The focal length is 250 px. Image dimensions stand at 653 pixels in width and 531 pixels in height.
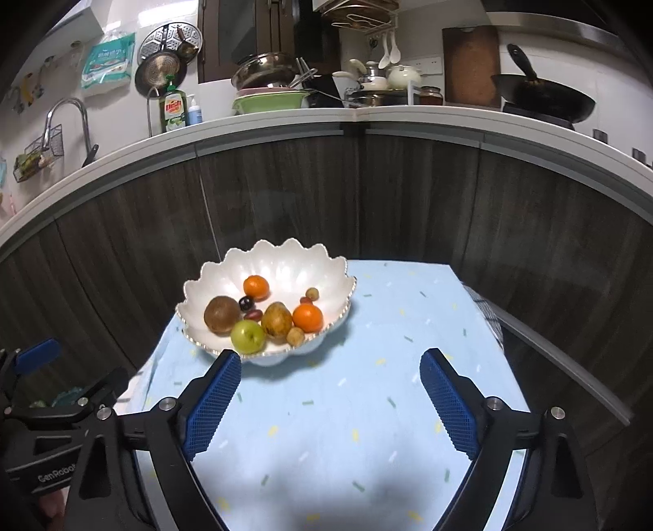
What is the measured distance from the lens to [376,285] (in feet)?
1.53

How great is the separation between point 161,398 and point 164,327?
0.39m

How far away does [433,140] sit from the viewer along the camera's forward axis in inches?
17.46

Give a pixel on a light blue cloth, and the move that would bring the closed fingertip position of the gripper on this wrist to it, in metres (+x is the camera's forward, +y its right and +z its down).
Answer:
[367, 409], offset (0.140, 0.045, 0.115)

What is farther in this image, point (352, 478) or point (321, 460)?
point (321, 460)

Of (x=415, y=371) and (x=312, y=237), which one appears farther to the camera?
(x=312, y=237)

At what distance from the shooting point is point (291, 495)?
0.599 ft

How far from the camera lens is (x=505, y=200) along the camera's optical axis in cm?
36.2

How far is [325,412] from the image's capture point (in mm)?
270

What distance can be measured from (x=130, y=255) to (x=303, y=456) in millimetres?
560

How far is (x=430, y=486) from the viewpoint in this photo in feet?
0.58

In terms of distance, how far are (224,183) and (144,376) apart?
1.448 ft

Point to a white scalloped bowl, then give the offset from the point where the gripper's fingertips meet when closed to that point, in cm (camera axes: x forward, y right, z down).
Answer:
(286, 262), offset (35.3, -8.5, -7.4)

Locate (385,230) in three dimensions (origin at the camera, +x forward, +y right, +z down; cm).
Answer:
(70.0, 16.0, -14.4)

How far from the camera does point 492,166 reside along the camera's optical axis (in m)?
0.36

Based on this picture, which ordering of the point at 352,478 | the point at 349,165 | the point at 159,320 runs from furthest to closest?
1. the point at 349,165
2. the point at 159,320
3. the point at 352,478

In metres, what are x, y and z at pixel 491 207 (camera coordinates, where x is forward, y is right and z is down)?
(0.394, 0.310, -0.142)

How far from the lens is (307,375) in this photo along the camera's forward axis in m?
0.32

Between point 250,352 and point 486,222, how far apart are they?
1.562ft

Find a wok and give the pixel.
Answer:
(543, 100)
